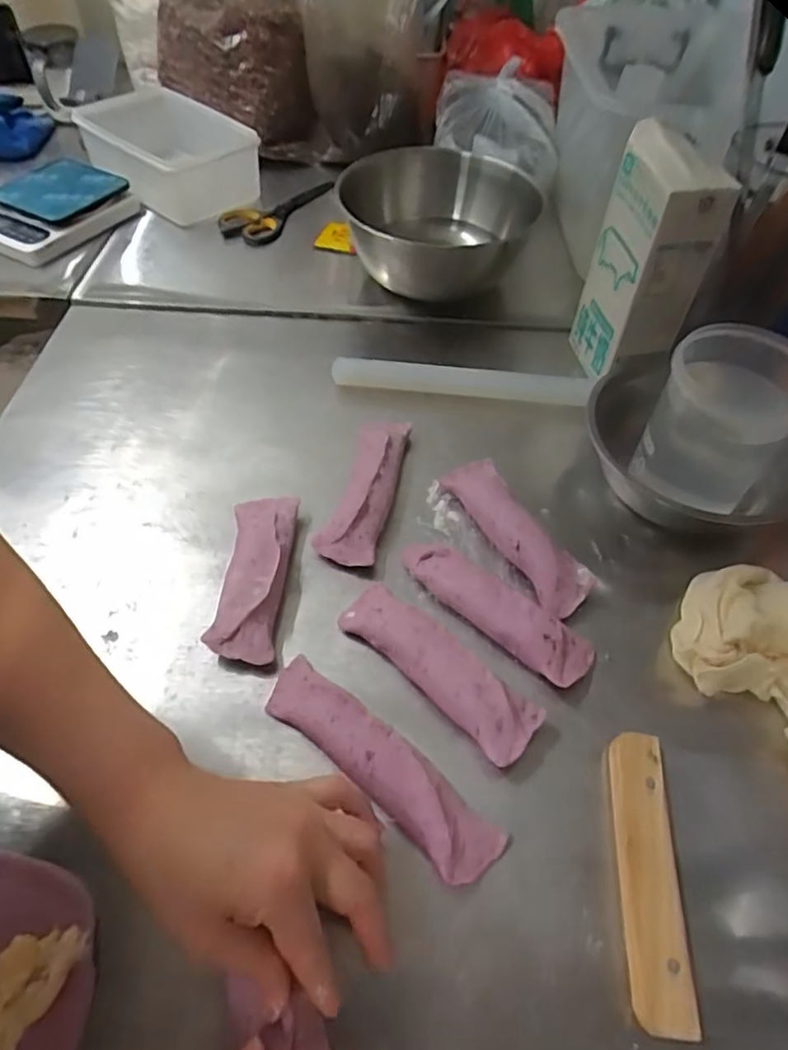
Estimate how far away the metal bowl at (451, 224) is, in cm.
68.0
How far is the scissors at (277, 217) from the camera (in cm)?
81.0
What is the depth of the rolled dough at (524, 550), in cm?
49.0
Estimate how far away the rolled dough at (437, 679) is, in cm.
41.8
